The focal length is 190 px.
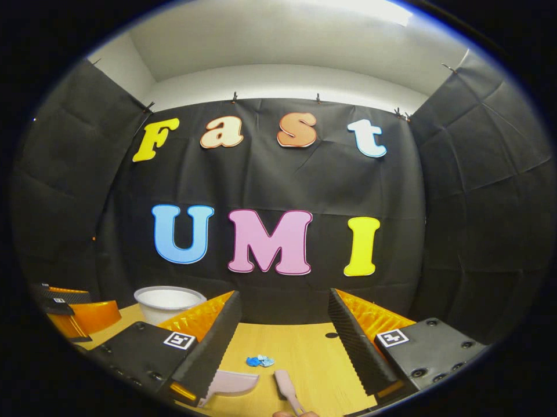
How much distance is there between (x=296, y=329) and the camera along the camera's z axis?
61.6 centimetres

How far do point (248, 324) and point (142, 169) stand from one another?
1.039 m

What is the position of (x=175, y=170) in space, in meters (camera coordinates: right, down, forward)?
(-0.516, -0.218, 0.810)

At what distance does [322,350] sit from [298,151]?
0.975 m

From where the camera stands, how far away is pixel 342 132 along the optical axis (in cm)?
92.9

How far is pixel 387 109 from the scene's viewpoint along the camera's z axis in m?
1.125

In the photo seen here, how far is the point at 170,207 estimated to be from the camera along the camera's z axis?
759 millimetres

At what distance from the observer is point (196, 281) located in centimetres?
68.7

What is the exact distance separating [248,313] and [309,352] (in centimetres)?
32.6

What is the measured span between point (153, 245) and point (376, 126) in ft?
4.826

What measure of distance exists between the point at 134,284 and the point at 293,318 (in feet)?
2.667

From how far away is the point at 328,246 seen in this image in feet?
2.419

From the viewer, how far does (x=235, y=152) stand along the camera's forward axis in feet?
2.769

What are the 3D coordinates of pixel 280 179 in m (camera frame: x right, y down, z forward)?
(0.009, -0.147, 0.812)

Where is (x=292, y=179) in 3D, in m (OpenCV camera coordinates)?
(0.061, -0.149, 0.821)

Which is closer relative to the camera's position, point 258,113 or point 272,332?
point 272,332

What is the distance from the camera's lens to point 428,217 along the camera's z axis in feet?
2.441

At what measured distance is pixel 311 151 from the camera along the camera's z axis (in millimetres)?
875

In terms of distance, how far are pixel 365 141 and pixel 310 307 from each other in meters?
1.016
